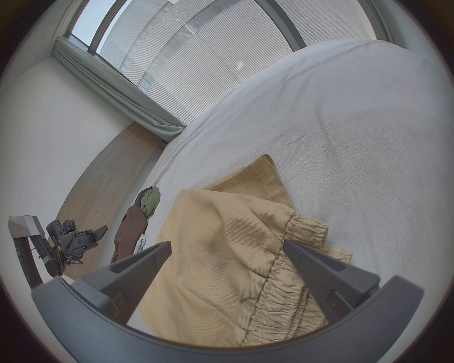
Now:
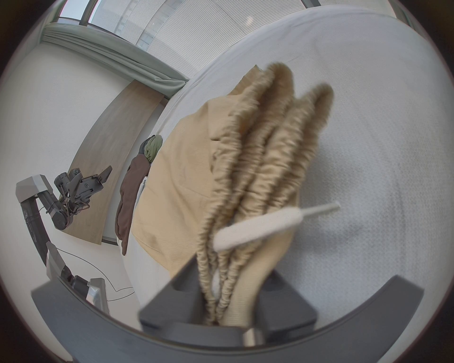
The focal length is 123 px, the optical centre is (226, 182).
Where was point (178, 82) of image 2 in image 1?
[176, 128]
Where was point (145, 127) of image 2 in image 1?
[142, 171]
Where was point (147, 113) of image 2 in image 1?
[145, 156]
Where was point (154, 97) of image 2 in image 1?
[152, 141]
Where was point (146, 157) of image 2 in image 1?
[143, 211]
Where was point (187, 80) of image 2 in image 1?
[185, 126]
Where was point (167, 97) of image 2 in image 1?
[165, 141]
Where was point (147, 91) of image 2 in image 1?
[146, 134]
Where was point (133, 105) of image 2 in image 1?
[132, 147]
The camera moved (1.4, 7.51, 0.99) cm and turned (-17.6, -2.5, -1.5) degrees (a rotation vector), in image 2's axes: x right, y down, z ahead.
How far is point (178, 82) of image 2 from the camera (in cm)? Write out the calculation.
Same point in image 1: (176, 128)
Lens distortion: too large to triangulate
Estimated depth ≈ 92.6 cm
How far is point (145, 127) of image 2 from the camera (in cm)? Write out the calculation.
Same point in image 1: (142, 171)
Lens distortion: too large to triangulate
Estimated depth ≈ 94.7 cm
